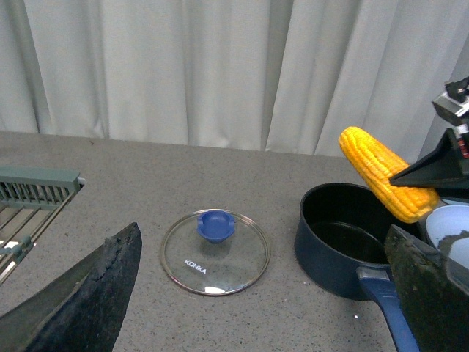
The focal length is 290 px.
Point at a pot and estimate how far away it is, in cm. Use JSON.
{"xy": [346, 223], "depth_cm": 51.9}
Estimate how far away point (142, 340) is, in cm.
33.9
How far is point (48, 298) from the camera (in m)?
0.065
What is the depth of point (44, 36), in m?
0.612
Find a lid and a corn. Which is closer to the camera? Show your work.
Lid: pixel (215, 251), depth ≈ 45.9 cm
Corn: pixel (377, 164), depth ≈ 31.2 cm
Compare the depths: 31.2 < 45.9
Closer to the camera: corn
